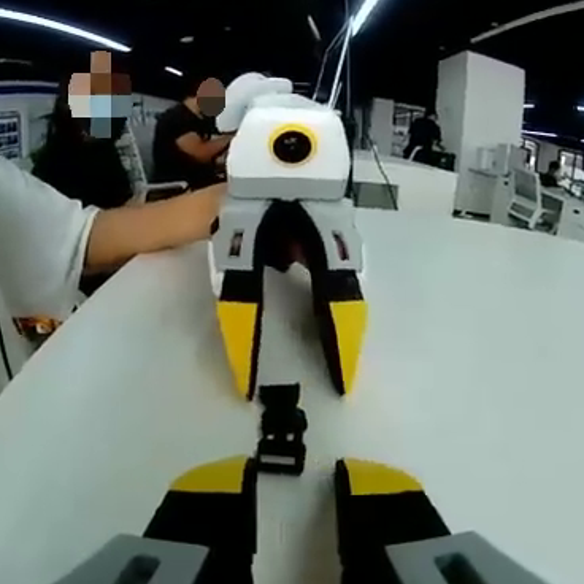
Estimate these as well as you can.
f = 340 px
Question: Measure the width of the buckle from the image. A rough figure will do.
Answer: Approximately 2 cm

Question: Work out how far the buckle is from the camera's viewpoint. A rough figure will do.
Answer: Approximately 15 cm

